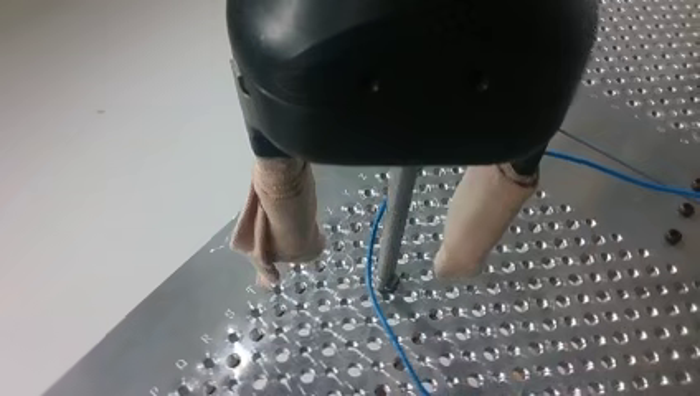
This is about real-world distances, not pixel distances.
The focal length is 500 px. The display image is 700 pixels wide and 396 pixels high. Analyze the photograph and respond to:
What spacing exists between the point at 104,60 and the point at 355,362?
0.346 metres

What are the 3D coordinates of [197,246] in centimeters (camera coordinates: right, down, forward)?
(-10.9, 2.3, 34.4)

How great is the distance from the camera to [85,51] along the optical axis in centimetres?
45.1

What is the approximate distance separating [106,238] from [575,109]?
381mm

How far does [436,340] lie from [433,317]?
16 millimetres

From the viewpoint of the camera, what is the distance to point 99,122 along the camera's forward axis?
0.403m

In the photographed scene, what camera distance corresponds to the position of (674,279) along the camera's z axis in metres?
0.342

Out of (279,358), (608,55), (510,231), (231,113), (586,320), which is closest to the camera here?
(279,358)

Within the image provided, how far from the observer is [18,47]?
0.451m

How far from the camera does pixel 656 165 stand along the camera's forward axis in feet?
1.299

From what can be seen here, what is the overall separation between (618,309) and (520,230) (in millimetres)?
80

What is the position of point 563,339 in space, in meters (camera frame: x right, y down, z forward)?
(0.131, 0.079, 0.317)

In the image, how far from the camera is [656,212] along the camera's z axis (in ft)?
1.221

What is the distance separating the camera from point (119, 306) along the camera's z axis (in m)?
0.319

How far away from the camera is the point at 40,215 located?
354mm

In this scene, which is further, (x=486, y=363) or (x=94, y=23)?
(x=94, y=23)

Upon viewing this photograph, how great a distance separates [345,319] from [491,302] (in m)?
0.096

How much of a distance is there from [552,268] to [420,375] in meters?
0.121

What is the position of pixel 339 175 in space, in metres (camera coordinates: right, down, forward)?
(-0.013, -0.029, 0.381)

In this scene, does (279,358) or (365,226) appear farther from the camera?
(365,226)

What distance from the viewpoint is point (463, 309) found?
32.6 cm

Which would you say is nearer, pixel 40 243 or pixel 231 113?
pixel 40 243

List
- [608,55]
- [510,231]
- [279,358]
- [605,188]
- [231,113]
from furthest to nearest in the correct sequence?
1. [608,55]
2. [231,113]
3. [605,188]
4. [510,231]
5. [279,358]
